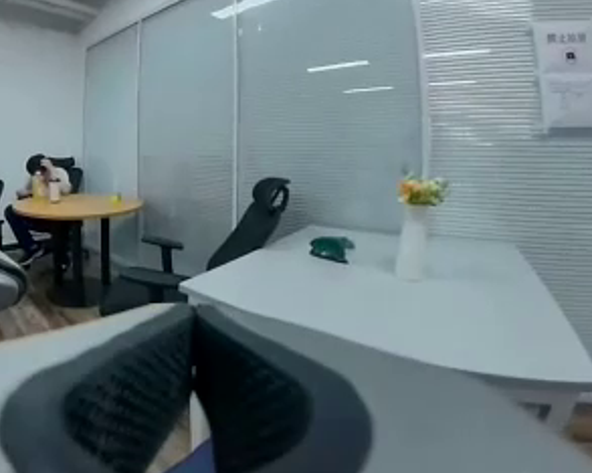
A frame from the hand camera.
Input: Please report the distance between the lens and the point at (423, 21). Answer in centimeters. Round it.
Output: 129 centimeters
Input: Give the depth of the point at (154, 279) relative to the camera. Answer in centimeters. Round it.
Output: 110 centimeters
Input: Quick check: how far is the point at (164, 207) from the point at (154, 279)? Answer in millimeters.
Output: 1303 millimeters
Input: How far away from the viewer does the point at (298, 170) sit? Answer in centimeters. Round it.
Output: 173 centimeters
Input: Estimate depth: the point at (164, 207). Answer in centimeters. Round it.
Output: 224 centimeters
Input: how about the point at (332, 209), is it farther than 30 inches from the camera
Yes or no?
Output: yes
